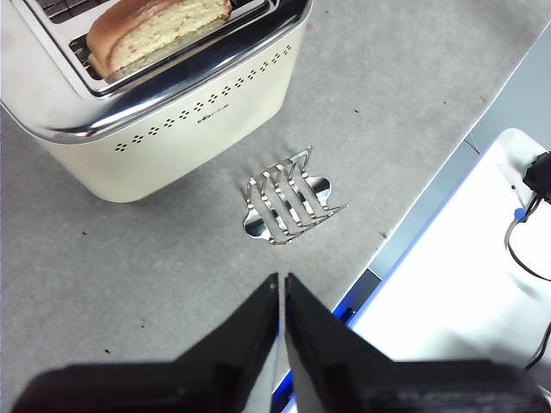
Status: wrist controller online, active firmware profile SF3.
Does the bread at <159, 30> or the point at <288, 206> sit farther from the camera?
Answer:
the point at <288, 206>
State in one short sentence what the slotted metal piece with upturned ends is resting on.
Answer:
The slotted metal piece is resting on a grey surface.
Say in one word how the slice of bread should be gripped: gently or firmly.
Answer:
Gently
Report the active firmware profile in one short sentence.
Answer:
The active firmware profile is SF3.
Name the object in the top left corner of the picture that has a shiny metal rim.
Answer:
a toaster
